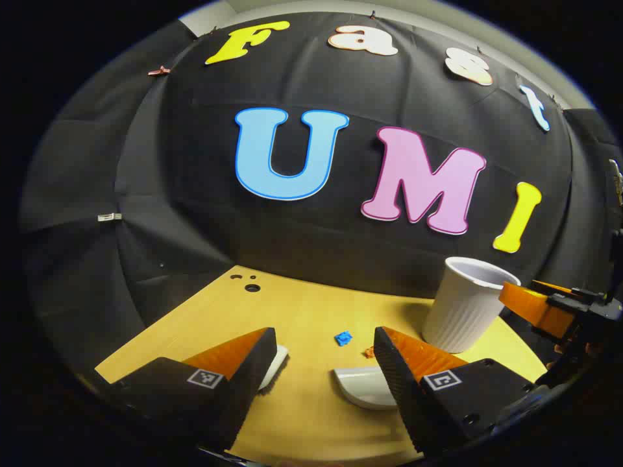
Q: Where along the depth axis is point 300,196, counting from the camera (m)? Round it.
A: 0.58m
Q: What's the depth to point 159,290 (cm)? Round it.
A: 59cm
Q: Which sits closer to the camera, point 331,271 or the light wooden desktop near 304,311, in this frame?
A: the light wooden desktop near 304,311
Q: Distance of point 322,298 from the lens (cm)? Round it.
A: 65cm
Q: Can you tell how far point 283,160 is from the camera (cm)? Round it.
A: 55cm
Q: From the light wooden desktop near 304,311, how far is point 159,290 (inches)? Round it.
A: 21in
